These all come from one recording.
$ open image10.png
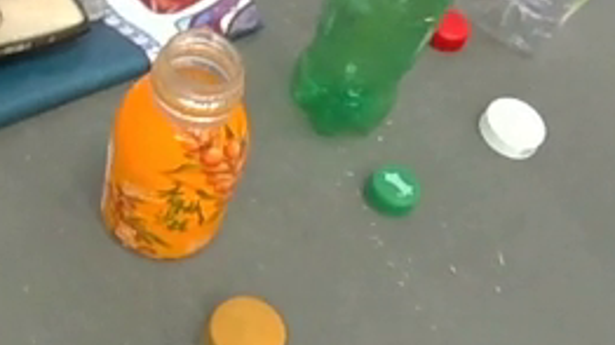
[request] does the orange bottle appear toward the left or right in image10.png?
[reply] left
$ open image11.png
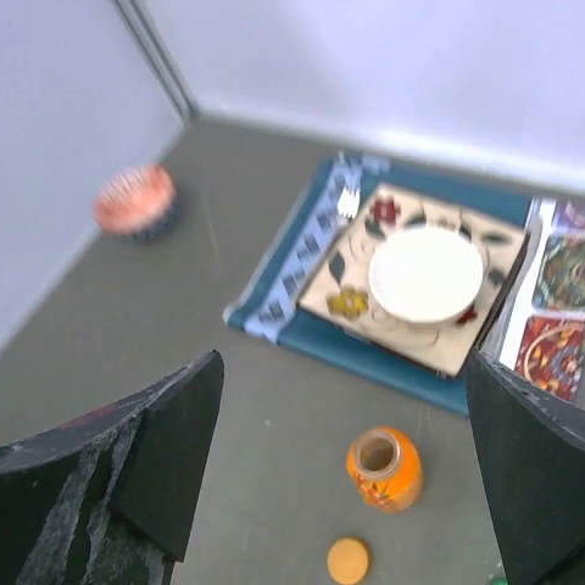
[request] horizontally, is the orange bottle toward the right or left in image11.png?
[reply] right
